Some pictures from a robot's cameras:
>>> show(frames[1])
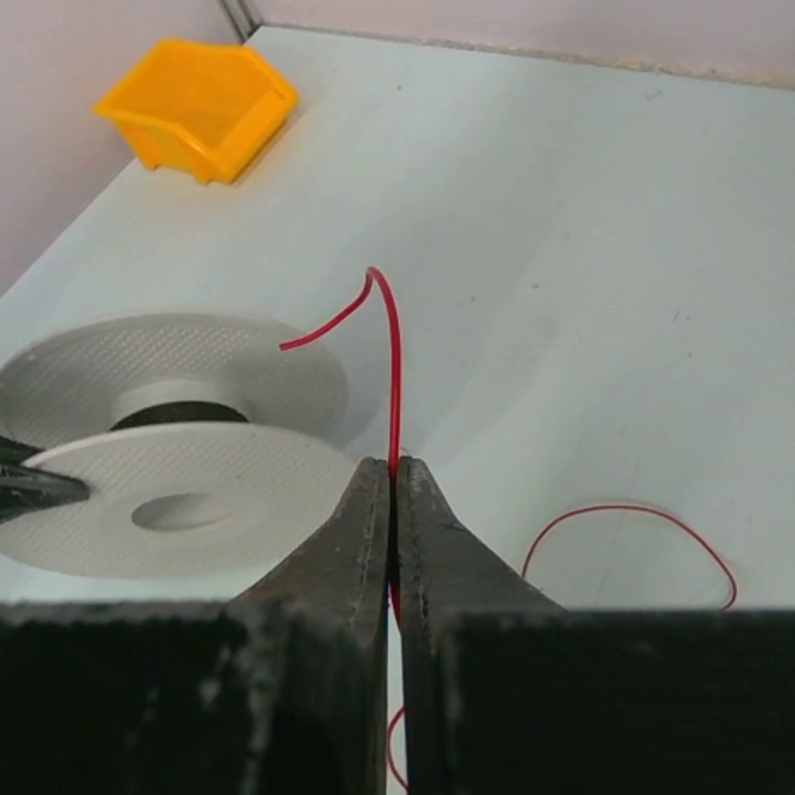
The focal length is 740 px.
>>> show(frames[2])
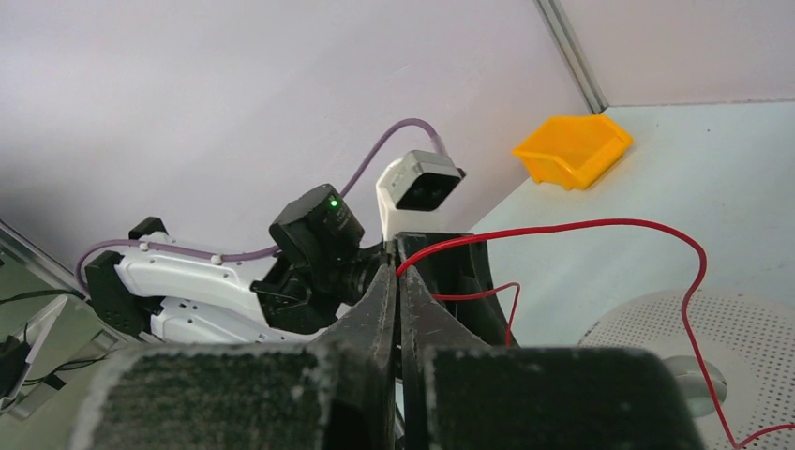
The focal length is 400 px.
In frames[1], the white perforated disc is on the left.
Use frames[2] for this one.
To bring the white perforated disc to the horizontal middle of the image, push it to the left.
